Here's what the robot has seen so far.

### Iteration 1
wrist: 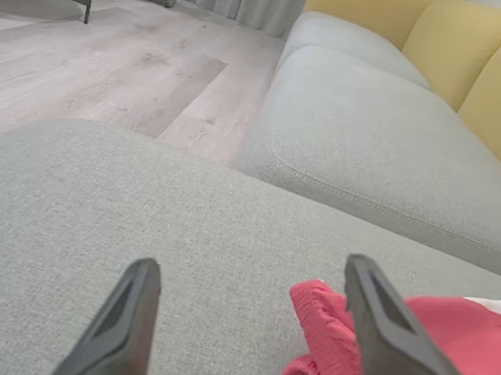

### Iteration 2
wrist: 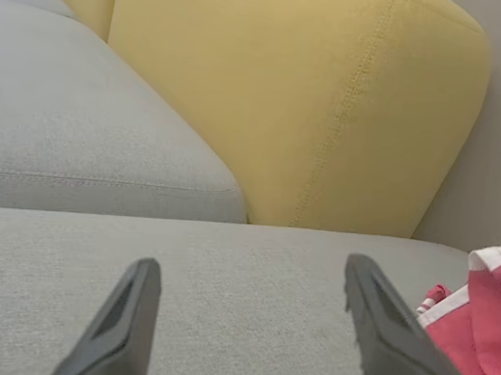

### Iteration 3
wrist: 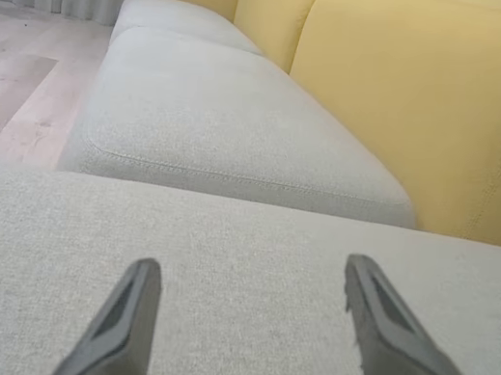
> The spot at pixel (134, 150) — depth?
Looks like 25.8 inches.
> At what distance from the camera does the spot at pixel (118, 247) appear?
The spot at pixel (118, 247) sits about 13.9 inches away.
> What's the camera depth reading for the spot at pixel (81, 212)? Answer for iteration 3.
Maybe 15.5 inches.
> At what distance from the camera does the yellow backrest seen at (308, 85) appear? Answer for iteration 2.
It's about 27.2 inches away.
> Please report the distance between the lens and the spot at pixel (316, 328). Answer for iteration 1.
It's roughly 9.2 inches from the lens.
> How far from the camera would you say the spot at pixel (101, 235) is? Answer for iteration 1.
Depth: 12.9 inches.
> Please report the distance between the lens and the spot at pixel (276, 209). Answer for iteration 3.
19.8 inches from the camera.
